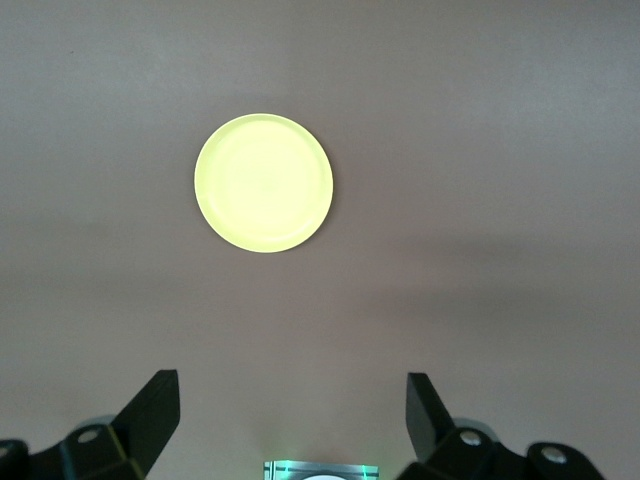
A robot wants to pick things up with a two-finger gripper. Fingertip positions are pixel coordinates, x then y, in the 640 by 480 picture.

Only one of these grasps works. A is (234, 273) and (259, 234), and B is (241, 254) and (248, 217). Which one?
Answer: B

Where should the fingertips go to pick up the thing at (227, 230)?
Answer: [[236, 257], [263, 218]]

